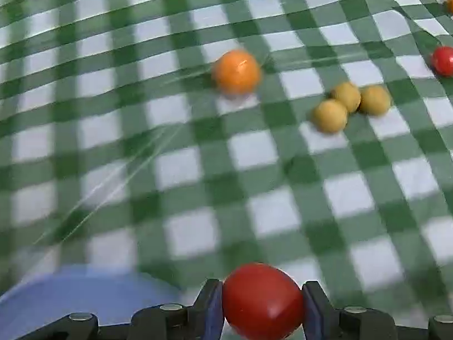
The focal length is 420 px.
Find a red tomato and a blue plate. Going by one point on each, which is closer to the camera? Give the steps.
Red tomato: pixel (262, 301), depth: about 13.1 cm
Blue plate: pixel (32, 304), depth: about 23.1 cm
Depths: 13.1 < 23.1
Closer: red tomato
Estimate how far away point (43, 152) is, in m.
0.307
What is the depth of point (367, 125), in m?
0.336
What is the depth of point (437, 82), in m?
0.366
